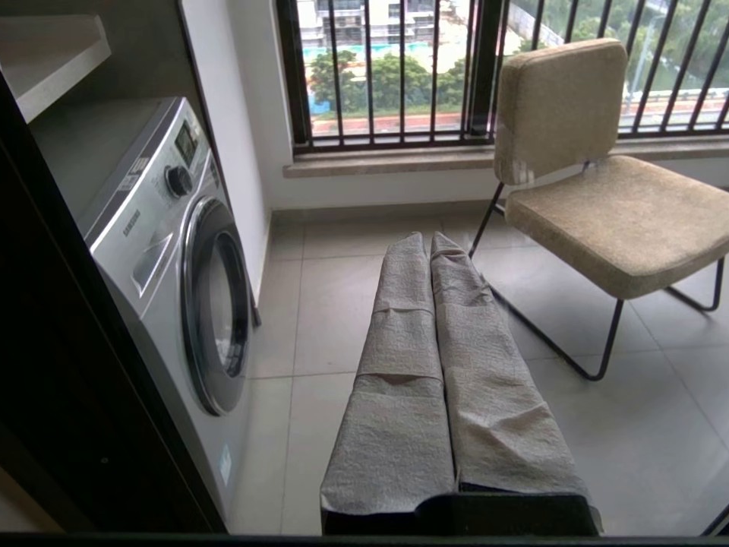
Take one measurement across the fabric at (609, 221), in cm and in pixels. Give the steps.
Physical span ≈ 56.9 cm
Endpoints: (524, 190), (715, 260)
Span in the image = √((715 - 524)² + (260 - 190)²) = 203 px
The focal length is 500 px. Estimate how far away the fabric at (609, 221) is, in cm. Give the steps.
Distance from the camera = focal length · physical span / span in the image = 500 · 56.9 / 203 = 140.1 cm
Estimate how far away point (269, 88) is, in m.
1.770
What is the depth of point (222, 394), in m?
0.991
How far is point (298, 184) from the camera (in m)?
2.021
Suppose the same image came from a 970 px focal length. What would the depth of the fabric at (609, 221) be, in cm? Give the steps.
Distance from the camera = focal length · physical span / span in the image = 970 · 56.9 / 203 = 271.9 cm
